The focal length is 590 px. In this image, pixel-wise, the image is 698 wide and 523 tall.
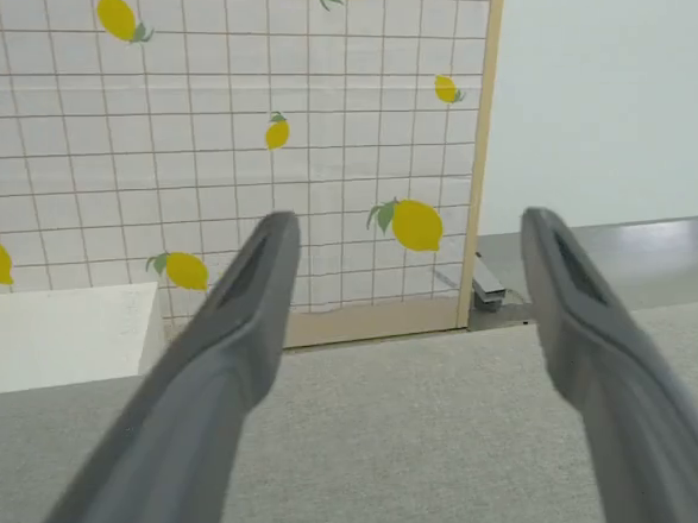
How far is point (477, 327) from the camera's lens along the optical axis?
98.0cm

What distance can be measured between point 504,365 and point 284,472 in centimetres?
15.1

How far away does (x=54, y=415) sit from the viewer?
326 mm

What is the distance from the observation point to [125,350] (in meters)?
0.713

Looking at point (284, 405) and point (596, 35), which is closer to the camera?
point (284, 405)

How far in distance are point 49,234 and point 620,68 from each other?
99.5 centimetres

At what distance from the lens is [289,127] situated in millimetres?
770

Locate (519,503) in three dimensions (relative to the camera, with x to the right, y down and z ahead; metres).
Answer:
(0.075, 0.106, 0.264)

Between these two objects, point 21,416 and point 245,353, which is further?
point 21,416

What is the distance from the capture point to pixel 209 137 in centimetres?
75.6

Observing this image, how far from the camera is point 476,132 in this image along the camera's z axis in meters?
0.821

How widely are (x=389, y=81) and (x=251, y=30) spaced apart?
19.3cm

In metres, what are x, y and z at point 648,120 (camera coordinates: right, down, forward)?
(0.601, -0.282, 1.095)

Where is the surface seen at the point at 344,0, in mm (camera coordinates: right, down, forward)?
(-7, -333, 702)

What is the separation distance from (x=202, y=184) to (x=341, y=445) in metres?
0.561

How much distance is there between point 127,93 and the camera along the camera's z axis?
0.710 meters

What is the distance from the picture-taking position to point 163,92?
71.7cm

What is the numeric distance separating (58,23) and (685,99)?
110.5 cm

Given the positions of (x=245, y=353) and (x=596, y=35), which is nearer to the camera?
(x=245, y=353)

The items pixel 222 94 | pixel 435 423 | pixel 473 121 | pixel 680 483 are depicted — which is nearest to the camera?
pixel 680 483

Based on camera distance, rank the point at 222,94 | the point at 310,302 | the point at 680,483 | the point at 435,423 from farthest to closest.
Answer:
1. the point at 310,302
2. the point at 222,94
3. the point at 435,423
4. the point at 680,483

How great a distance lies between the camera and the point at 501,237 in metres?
1.155

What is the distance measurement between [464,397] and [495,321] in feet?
2.251
